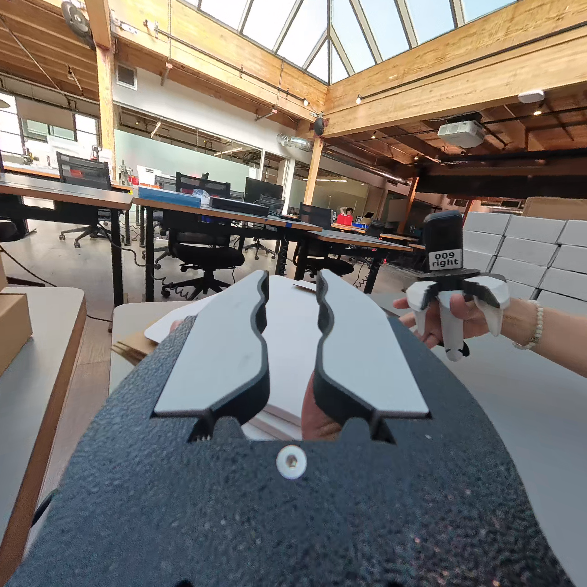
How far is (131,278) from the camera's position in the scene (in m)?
2.349

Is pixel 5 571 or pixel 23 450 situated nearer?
pixel 5 571

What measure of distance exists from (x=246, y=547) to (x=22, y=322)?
27.6 centimetres

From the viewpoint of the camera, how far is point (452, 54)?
4015mm

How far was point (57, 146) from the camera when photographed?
3.913 meters

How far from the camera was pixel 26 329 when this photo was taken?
21.3 centimetres

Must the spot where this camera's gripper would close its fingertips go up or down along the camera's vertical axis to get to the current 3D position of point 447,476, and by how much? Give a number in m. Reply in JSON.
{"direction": "down", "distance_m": 0.048}

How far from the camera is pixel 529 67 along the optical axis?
324.9cm

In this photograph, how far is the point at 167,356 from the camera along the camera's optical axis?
76 mm

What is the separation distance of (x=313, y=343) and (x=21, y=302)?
245 mm

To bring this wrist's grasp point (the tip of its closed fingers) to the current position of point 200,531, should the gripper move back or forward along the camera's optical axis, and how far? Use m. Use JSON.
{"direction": "back", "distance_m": 0.103}

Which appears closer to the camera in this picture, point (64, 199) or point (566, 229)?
point (566, 229)

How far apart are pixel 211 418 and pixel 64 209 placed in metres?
1.580

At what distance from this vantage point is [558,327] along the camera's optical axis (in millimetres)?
319

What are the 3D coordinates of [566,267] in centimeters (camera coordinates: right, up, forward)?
(62.1, 6.0, 56.1)

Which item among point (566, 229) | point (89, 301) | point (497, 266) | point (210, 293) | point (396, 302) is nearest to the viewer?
point (396, 302)

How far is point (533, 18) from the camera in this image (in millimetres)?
3203

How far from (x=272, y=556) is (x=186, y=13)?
7202 millimetres

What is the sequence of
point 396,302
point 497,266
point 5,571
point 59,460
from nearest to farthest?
point 5,571
point 59,460
point 396,302
point 497,266

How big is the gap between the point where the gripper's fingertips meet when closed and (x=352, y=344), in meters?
0.071

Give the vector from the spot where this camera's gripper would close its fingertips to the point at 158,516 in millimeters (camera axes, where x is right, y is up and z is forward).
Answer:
(-23, -49, -101)

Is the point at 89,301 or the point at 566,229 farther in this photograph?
the point at 89,301

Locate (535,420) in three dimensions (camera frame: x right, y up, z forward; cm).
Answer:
(28.7, -15.0, 29.2)

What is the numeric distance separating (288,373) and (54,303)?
0.297 meters

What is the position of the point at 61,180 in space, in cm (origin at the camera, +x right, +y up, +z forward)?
(-253.0, 123.2, 268.7)

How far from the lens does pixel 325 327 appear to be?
0.095 meters

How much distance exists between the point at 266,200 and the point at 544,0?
4316mm
